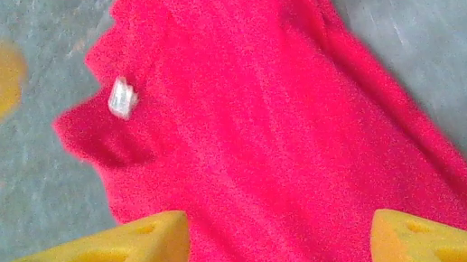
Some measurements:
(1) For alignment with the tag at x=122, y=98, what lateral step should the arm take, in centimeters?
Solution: Best guess: 10.8 centimeters left.
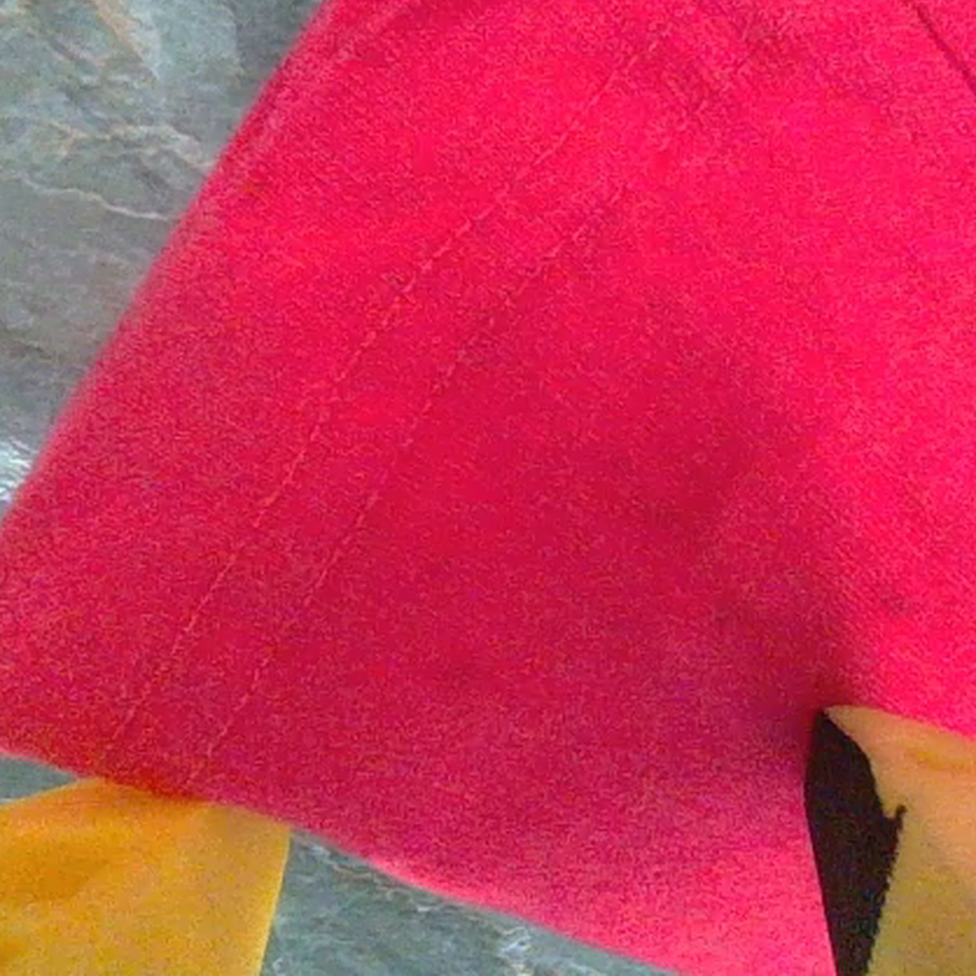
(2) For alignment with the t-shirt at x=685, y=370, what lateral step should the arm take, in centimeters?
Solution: Best guess: 1.3 centimeters right.
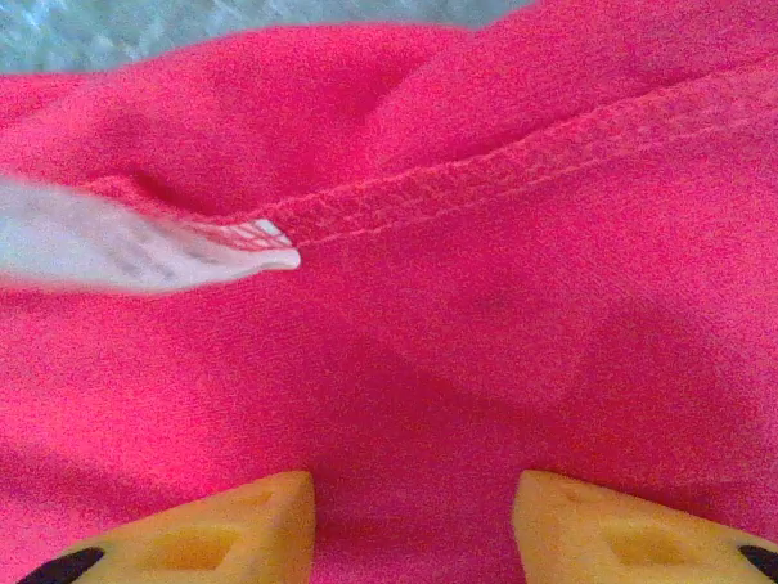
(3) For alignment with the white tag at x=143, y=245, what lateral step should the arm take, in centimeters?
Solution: Best guess: 4.7 centimeters left.
